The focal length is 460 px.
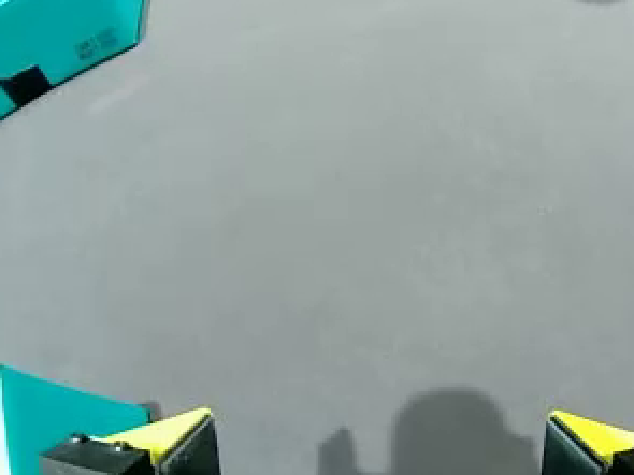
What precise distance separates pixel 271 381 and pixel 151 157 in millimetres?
226

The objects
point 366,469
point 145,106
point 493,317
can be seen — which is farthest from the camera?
point 145,106

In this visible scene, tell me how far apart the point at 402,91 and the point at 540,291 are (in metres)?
0.20

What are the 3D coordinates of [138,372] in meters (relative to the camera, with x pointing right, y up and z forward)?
(-0.131, -0.093, 0.299)

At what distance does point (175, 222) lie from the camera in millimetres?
349

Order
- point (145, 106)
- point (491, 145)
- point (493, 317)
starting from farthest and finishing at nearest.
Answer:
point (145, 106) > point (491, 145) > point (493, 317)

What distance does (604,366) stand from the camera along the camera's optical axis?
9.50 inches

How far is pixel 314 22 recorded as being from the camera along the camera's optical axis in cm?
43.2

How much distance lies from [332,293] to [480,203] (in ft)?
0.41

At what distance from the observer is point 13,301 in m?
0.35

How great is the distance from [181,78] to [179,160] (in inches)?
4.21

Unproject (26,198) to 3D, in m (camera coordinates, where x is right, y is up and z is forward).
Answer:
(-0.304, 0.042, 0.401)

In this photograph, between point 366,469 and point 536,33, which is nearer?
point 366,469

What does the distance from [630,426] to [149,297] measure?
1.139ft

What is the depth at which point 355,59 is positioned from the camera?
1.299 ft

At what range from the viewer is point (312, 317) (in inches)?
11.61

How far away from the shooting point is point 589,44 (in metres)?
0.37

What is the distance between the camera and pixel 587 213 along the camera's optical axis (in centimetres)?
29.0

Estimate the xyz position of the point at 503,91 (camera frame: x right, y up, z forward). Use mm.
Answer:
(156, 128, 353)

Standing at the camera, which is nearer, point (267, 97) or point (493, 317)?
point (493, 317)

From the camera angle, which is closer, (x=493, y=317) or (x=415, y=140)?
(x=493, y=317)

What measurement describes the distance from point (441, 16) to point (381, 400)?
0.37m

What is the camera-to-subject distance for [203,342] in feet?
0.99
